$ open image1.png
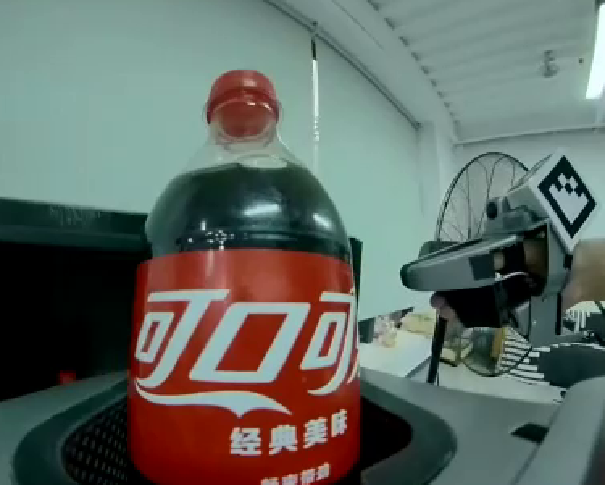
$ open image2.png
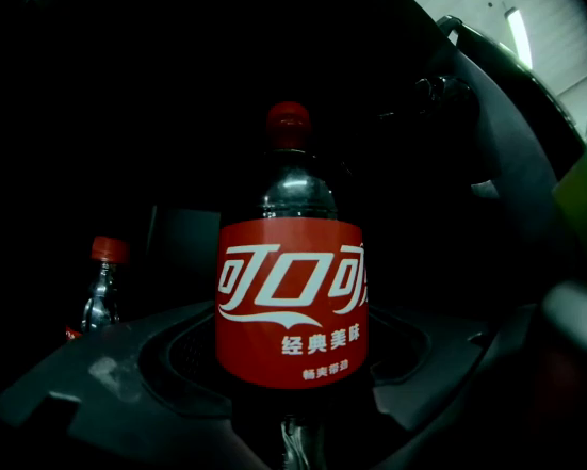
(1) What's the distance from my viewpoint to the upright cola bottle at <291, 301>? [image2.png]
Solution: around 68 mm
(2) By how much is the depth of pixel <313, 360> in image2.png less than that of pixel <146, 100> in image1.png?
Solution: 620 mm
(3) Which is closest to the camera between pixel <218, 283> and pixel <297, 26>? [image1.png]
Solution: pixel <218, 283>
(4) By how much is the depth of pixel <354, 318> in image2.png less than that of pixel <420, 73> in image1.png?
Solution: 2011 mm
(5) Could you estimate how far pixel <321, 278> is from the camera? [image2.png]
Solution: around 71 mm
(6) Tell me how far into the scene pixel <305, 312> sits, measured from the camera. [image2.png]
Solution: around 68 mm
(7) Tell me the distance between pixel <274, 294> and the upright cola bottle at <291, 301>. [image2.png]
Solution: around 8 mm
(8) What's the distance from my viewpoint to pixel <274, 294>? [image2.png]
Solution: around 69 mm
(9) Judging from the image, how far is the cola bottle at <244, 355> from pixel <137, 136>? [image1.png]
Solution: around 911 mm
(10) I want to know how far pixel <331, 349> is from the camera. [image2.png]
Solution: around 69 mm
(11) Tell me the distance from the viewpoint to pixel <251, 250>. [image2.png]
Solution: around 73 mm
